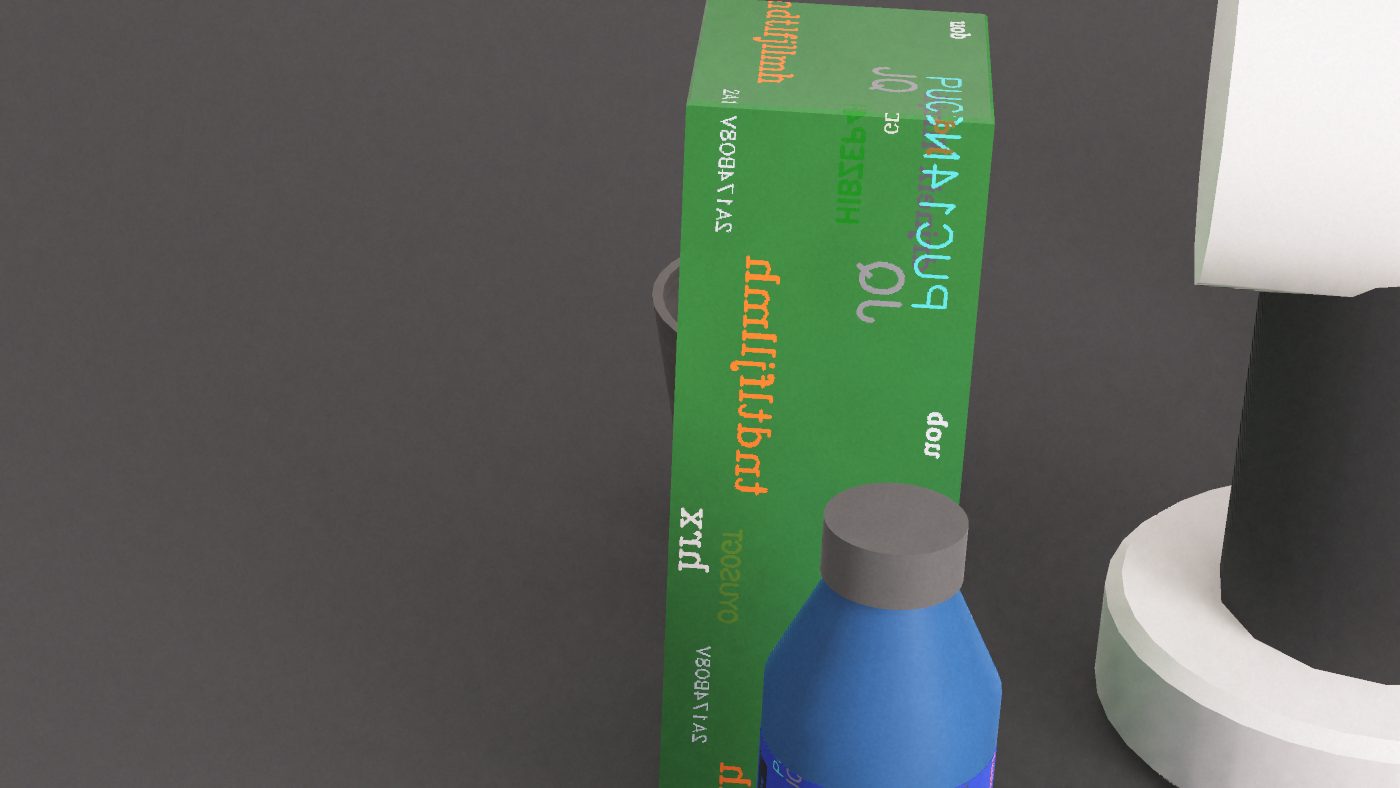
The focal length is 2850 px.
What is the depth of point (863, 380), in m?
0.647
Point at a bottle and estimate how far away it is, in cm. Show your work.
Position in the image: (883, 656)
Endpoints: (783, 635), (980, 635)
Span in pixels = 980 - 783 = 197 px
True span ≈ 4.1 cm
Depth = focal length × true span / span in pixels = 2850 × 4.1 / 197 = 59.3 cm
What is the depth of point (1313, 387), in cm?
69.3
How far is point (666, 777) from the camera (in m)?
0.701
